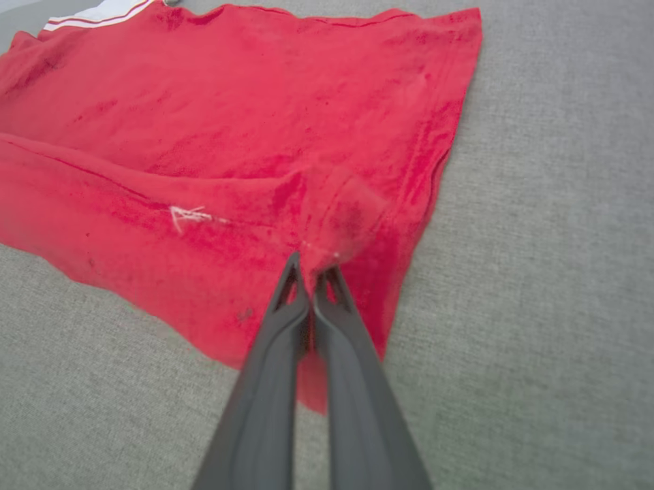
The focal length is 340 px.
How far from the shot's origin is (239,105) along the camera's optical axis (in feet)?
0.705

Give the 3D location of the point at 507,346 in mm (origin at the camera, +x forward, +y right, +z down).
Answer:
(135, 71, 40)

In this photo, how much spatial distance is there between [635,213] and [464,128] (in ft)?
0.280

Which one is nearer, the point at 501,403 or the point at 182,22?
the point at 501,403

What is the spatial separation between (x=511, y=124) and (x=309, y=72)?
0.418ft

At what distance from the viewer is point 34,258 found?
19.3 cm

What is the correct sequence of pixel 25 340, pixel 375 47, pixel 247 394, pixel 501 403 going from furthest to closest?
pixel 375 47 → pixel 25 340 → pixel 501 403 → pixel 247 394

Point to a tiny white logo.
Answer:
(187, 217)

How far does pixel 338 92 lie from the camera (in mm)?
206

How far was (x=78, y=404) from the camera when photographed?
0.508 feet

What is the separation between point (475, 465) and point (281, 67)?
24.5 cm

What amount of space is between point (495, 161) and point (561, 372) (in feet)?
0.324

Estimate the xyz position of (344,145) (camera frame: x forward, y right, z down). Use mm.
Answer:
(185, 9, -55)

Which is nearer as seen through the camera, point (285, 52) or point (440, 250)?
point (440, 250)

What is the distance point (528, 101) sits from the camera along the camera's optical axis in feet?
0.602

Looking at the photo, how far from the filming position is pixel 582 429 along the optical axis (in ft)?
0.397

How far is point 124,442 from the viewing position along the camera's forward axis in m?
0.145

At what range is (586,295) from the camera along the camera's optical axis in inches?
5.45
